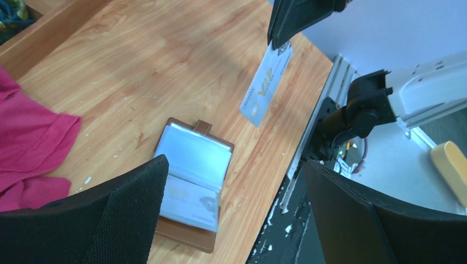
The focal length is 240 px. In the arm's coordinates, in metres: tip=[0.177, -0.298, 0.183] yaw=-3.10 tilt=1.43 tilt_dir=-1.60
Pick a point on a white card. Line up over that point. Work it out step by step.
White card: at (263, 86)
Going straight down, the gripper lands at: (178, 209)
Offset right in the picture ≈ 0.027 m
Offset up in the picture ≈ 0.082 m
Picture right, in the arm's axes = (cos(yaw), sin(yaw)) = (cos(-3.10), sin(-3.10)) = (-0.999, -0.042)
Picture up, in the arm's axes = (-sin(yaw), cos(yaw)) = (0.042, -0.999)
Move = offset right · picture right + offset up · picture up = 0.027 · (-0.999, -0.042) + 0.082 · (0.042, -0.999) = (-0.024, -0.083) m
New position = tip + move = (0.177, -0.298) + (-0.024, -0.083) = (0.153, -0.381) m
Distance to move = √((-0.024)² + (-0.083)²) = 0.086 m
Lined up to begin with (within 0.02 m)? 0.086 ≥ 0.02, so no
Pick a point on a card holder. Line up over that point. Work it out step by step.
Card holder: at (187, 235)
Going straight down, the gripper lands at: (178, 209)
Offset right in the picture ≈ 0.014 m
Offset up in the picture ≈ -0.025 m
Picture right, in the arm's axes = (cos(yaw), sin(yaw)) = (cos(-3.10), sin(-3.10)) = (-0.999, -0.042)
Picture up, in the arm's axes = (-sin(yaw), cos(yaw)) = (0.042, -0.999)
Move = offset right · picture right + offset up · picture up = 0.014 · (-0.999, -0.042) + (-0.025) · (0.042, -0.999) = (-0.015, 0.024) m
New position = tip + move = (0.177, -0.298) + (-0.015, 0.024) = (0.162, -0.274) m
Distance to move = √((-0.015)² + 0.024²) = 0.028 m
Lined up to begin with (within 0.02 m)? 0.028 ≥ 0.02, so no
